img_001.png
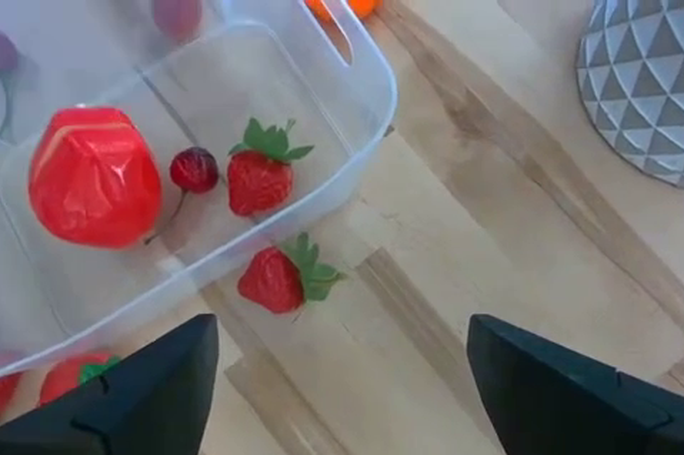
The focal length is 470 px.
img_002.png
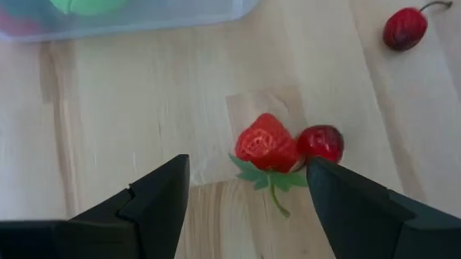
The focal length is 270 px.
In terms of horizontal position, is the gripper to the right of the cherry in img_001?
yes
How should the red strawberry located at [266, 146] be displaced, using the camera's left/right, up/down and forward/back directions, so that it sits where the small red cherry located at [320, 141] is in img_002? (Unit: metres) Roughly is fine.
0.03 m right, then 0.00 m up, then 0.01 m forward
